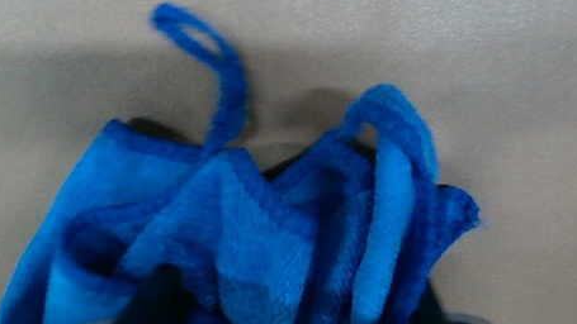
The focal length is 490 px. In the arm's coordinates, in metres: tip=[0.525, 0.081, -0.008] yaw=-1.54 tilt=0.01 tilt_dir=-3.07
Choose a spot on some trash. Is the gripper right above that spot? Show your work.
Trash: at (258, 272)
Spot straight below the gripper: (290, 281)
Error right in the picture ≈ -0.006 m
Error up in the picture ≈ 0.023 m
Picture right, in the arm's axes = (cos(yaw), sin(yaw)) = (cos(-1.54), sin(-1.54)) = (0.031, -1.000)
Picture up, in the arm's axes = (-sin(yaw), cos(yaw)) = (1.000, 0.031)
Move = error right × picture right + error up × picture up = -0.006 × (0.031, -1.000) + 0.023 × (1.000, 0.031) = (0.023, 0.007) m
New position = tip + move = (0.525, 0.081) + (0.023, 0.007) = (0.548, 0.088) m
Distance to move = √(0.023² + 0.007²) = 0.024 m
Lined up (within 0.02 m)? 0.024 ≥ 0.02, so no
